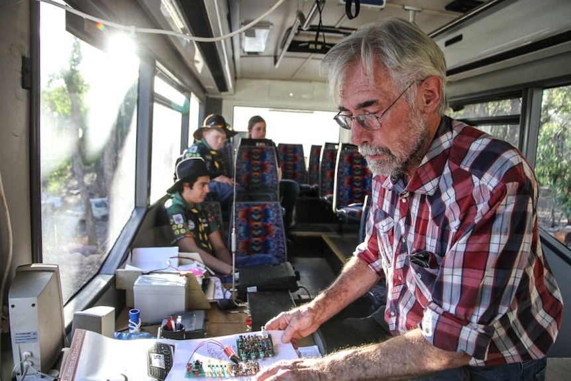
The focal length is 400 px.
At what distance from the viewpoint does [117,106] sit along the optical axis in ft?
8.54

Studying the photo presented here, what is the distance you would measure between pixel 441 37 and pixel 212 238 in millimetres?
2638

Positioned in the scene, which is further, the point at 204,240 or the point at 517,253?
the point at 204,240

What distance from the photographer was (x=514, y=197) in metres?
0.81

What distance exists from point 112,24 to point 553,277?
1.44 m

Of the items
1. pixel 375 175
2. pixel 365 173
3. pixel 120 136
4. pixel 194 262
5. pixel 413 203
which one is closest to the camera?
pixel 413 203

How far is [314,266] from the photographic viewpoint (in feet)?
15.7

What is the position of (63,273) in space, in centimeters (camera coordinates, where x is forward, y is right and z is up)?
(178, -98, -37)

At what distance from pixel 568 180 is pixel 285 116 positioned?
5729mm

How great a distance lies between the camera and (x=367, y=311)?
125 inches

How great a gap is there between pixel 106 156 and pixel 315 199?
433 centimetres

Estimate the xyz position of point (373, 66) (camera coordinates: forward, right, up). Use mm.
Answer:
(1042, 227, 320)

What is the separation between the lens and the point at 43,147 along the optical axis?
154 cm

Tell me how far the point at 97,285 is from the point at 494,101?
3.62 meters

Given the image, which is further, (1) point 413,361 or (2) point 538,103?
(2) point 538,103

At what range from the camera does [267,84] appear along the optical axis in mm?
7699

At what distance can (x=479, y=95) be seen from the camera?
3.87 m

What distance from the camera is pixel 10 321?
1.04m

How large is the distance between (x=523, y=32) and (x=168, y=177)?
3960 millimetres

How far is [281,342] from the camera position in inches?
48.7

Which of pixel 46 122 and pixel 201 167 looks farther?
pixel 201 167

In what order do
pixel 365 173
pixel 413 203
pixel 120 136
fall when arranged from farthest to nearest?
pixel 365 173
pixel 120 136
pixel 413 203

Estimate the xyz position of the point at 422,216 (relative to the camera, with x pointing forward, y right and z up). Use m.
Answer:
(1.02, 0.35, -0.07)
